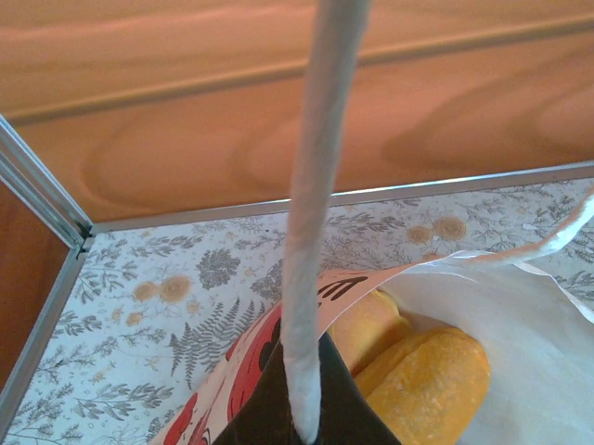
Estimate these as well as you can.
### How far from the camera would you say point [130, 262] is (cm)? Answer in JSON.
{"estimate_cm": 49.9}

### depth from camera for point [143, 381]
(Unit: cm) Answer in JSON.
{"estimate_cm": 38.5}

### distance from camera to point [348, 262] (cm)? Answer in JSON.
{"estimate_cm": 44.8}

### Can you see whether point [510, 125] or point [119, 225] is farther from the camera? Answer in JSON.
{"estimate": "point [119, 225]"}

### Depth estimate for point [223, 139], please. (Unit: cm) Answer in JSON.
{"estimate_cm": 48.5}

